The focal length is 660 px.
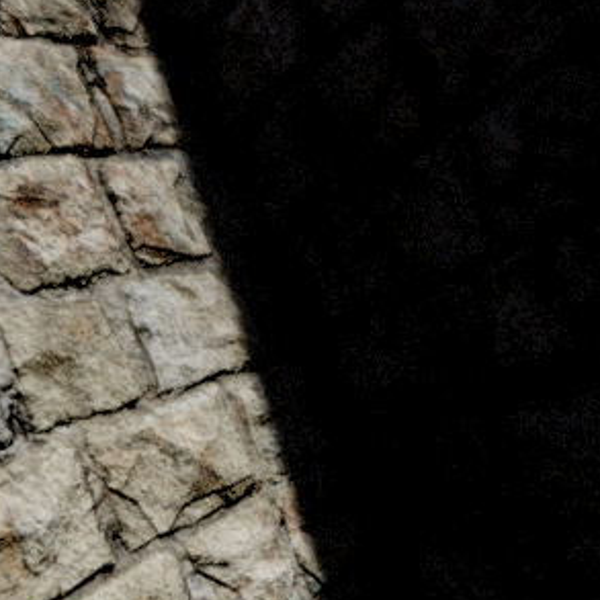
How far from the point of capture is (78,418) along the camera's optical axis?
180cm

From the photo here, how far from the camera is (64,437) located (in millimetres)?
1750

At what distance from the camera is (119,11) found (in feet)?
8.56

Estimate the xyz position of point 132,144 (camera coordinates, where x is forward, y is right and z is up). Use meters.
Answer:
(2.38, -0.59, 0.52)

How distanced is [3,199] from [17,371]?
529 millimetres

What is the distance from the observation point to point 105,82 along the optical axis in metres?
2.41

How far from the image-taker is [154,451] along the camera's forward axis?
1.92 metres

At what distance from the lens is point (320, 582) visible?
2141mm

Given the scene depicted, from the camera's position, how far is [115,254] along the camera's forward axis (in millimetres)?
2132

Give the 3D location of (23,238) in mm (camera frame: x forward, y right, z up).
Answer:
(1931, -816, 167)

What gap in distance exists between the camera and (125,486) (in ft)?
5.94

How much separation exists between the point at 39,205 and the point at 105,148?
0.37 metres

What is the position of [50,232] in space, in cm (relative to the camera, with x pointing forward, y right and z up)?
(200, -76, 19)

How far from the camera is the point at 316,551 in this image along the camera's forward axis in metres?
2.18
